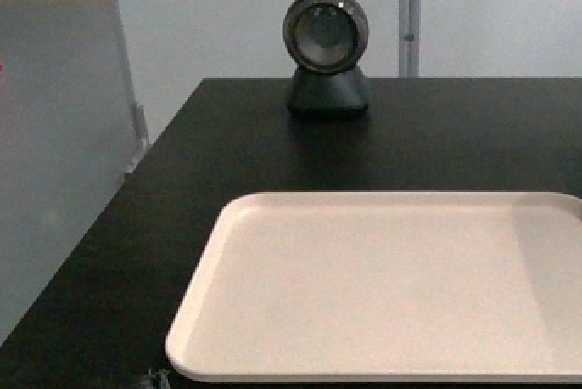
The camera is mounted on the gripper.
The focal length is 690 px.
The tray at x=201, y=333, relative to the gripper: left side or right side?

left

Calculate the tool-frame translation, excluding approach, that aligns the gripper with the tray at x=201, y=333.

128 millimeters to the left, 216 millimeters down

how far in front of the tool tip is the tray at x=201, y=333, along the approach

roughly 274 millimeters

